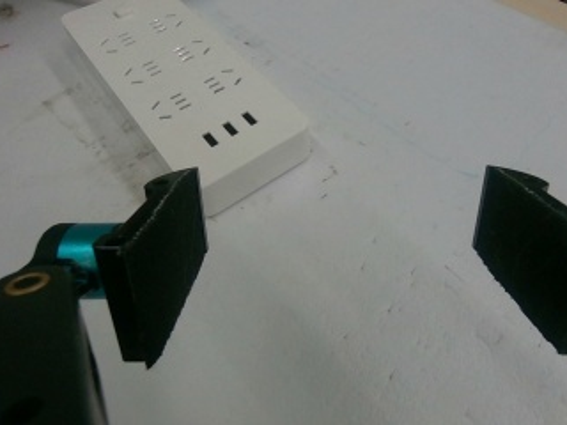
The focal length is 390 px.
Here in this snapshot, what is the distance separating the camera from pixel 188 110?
0.803 feet

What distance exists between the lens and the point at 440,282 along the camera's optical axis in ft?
0.67

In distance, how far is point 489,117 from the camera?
0.27m

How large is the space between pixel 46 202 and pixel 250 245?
5.30 inches

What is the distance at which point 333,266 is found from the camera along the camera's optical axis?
0.702 ft

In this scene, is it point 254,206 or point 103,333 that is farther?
point 254,206

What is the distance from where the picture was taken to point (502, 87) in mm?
280

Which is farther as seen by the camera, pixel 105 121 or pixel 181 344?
pixel 105 121

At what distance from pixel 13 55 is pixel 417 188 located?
343 millimetres

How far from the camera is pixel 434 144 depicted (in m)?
0.26

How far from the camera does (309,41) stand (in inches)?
12.80

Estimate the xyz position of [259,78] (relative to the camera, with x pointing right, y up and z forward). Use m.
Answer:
(-0.015, 0.088, 0.256)

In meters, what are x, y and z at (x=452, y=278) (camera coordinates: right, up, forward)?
(0.093, -0.036, 0.204)

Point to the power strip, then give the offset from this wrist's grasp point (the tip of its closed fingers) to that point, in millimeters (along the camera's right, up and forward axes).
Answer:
(186, 98), offset (-78, 82, 139)

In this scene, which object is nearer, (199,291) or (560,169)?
(199,291)

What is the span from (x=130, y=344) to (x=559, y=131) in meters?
0.29

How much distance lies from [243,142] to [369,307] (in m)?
0.12

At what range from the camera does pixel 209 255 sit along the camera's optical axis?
0.22m
